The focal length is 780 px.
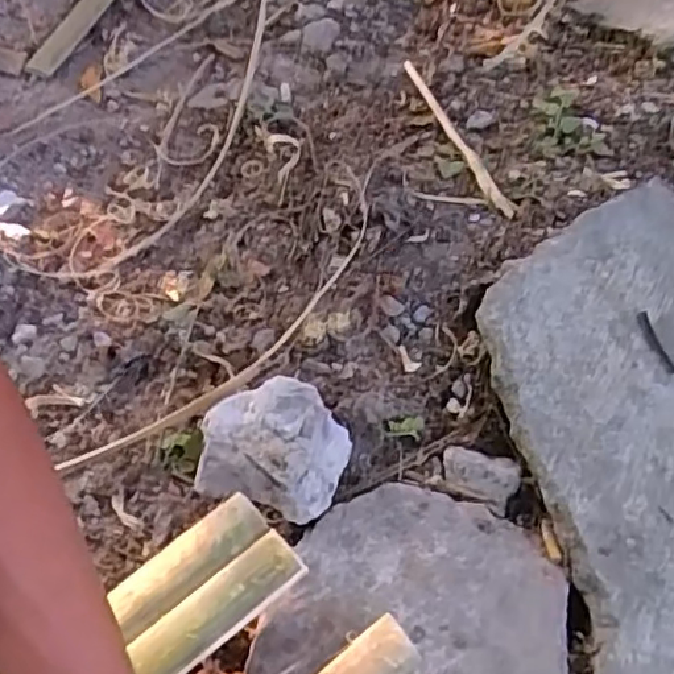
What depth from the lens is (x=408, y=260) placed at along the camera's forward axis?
0.609 meters

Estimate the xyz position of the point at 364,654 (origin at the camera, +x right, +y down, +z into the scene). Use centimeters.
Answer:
(1.6, 18.5, 45.3)

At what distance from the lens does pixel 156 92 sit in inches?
32.40

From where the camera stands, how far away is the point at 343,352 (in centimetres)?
59.4

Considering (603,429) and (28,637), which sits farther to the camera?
(603,429)

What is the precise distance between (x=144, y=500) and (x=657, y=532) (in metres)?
0.359

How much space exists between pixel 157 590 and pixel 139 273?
311 mm

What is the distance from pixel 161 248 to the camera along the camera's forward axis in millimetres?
714

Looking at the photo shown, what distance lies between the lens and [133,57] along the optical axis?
0.873 meters

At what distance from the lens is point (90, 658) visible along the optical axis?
14.30 inches

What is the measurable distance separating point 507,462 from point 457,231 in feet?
0.601

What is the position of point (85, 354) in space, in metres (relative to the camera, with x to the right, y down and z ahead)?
(-0.210, 0.014, 0.660)

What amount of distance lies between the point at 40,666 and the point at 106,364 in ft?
1.075

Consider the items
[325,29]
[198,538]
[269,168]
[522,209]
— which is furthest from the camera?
[325,29]

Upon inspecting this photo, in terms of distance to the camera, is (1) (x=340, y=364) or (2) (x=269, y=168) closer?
(1) (x=340, y=364)

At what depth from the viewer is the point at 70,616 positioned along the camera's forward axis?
361 mm

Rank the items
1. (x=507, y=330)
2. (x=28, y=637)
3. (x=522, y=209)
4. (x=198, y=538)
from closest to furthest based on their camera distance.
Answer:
(x=28, y=637) → (x=198, y=538) → (x=507, y=330) → (x=522, y=209)

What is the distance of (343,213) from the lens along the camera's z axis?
63.6 centimetres

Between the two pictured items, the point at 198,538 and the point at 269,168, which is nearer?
the point at 198,538

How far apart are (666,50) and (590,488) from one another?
40.3 cm

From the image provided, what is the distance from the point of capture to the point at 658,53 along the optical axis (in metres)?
0.685

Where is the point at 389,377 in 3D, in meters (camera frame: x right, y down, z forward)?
(0.040, 0.031, 0.585)

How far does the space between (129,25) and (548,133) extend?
1.648 ft
